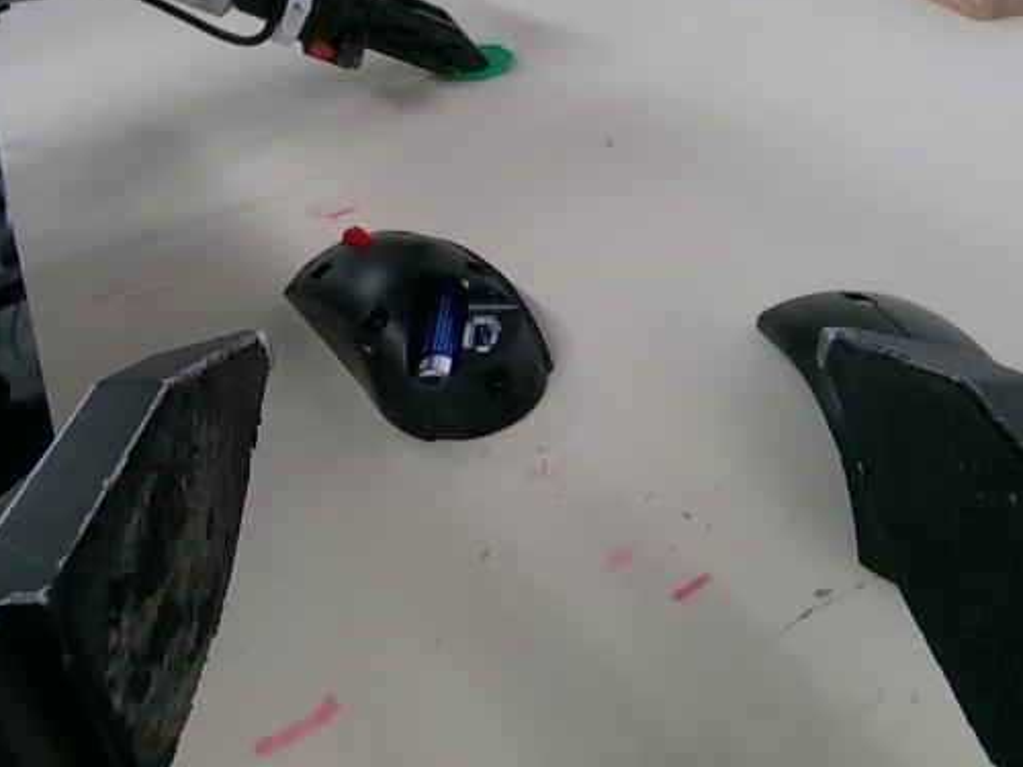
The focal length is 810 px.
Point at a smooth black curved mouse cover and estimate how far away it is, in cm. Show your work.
Position in the image: (371, 295)
Edges: (363, 383), (498, 271)
Size in the image = √((498 − 363)² + (383 − 271)²) = 175 px
Real size ≈ 5.9 cm
Depth = focal length × real size ÷ size in the image = 810 × 5.9 ÷ 175 = 27.3 cm
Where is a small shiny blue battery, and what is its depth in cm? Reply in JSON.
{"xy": [442, 330], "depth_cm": 25.6}
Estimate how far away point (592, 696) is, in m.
0.181
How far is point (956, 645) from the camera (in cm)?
7.6
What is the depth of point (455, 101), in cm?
44.7
